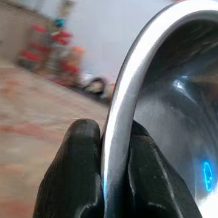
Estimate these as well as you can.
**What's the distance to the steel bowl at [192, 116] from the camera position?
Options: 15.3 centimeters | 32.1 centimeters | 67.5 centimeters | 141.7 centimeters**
15.3 centimeters

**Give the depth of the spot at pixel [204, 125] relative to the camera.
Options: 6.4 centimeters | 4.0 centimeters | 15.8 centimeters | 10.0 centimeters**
15.8 centimeters

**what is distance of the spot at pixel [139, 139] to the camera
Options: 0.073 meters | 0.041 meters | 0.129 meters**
0.073 meters

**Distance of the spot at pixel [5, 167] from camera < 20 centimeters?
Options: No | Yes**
No

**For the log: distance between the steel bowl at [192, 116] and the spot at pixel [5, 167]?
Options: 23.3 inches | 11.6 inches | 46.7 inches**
11.6 inches

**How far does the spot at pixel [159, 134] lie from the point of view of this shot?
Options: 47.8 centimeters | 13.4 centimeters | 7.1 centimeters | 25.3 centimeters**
13.4 centimeters

